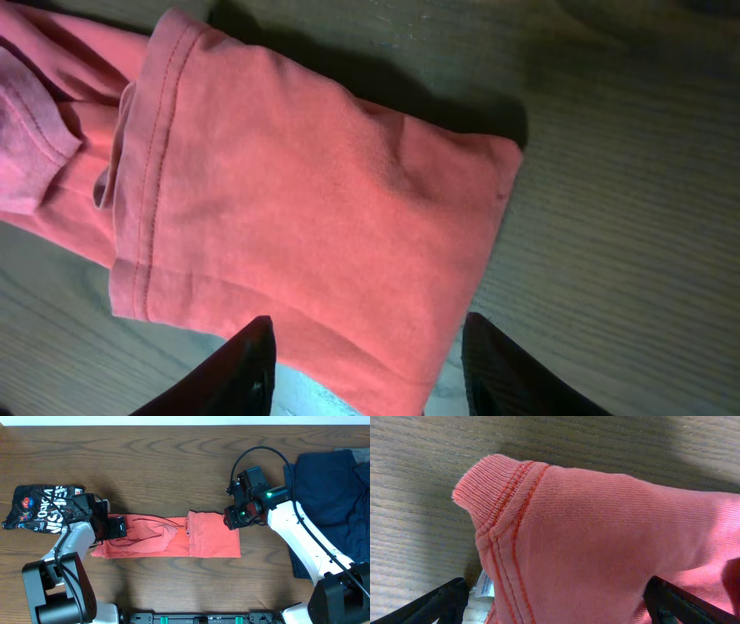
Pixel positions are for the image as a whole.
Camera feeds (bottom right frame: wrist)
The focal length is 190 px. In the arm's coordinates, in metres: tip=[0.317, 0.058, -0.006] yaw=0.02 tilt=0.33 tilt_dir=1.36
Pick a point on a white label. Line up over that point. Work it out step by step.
White label: at (483, 586)
Where the gripper would land: (553, 586)
Gap right in the picture ≈ -0.036 m
Gap up in the picture ≈ 0.001 m
Picture right, in the arm's axes = (cos(yaw), sin(yaw)) = (cos(0.02), sin(0.02)) = (1.000, 0.020)
Picture up, in the arm's axes = (-sin(yaw), cos(yaw)) = (-0.020, 1.000)
Move = gap right · picture right + gap up · picture up = -0.036 · (1.000, 0.020) + 0.001 · (-0.020, 1.000) = (-0.036, 0.000) m
Goal = tip + move = (0.317, 0.058) + (-0.036, 0.000) = (0.281, 0.058) m
Length of the move = √((-0.036)² + 0.000²) = 0.036 m
Lined up already (within 0.02 m)? 0.036 ≥ 0.02, so no
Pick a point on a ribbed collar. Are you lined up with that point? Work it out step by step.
Ribbed collar: at (495, 488)
Where the gripper would land: (553, 586)
Gap right in the picture ≈ -0.027 m
Gap up in the picture ≈ 0.049 m
Picture right, in the arm's axes = (cos(yaw), sin(yaw)) = (cos(0.02), sin(0.02)) = (1.000, 0.020)
Picture up, in the arm's axes = (-sin(yaw), cos(yaw)) = (-0.020, 1.000)
Move = gap right · picture right + gap up · picture up = -0.027 · (1.000, 0.020) + 0.049 · (-0.020, 1.000) = (-0.028, 0.048) m
Goal = tip + move = (0.317, 0.058) + (-0.028, 0.048) = (0.289, 0.106) m
Length of the move = √((-0.028)² + 0.048²) = 0.056 m
Lined up (within 0.02 m)? 0.056 ≥ 0.02, so no
